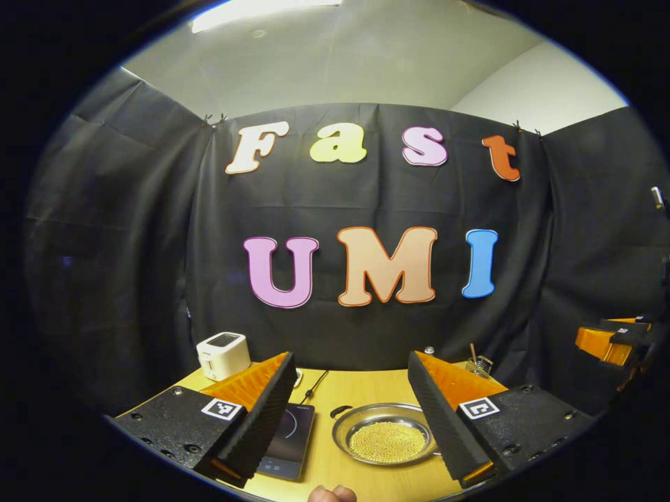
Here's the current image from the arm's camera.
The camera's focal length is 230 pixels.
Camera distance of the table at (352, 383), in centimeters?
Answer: That's 68.3 centimeters.
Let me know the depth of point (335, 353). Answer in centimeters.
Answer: I'd say 80.3 centimeters.
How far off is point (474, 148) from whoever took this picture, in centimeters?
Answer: That's 76.6 centimeters.
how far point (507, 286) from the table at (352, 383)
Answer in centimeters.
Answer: 77.1 centimeters or so.
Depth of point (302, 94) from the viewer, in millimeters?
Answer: 1628 millimeters or so.
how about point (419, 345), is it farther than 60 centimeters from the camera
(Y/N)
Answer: Y
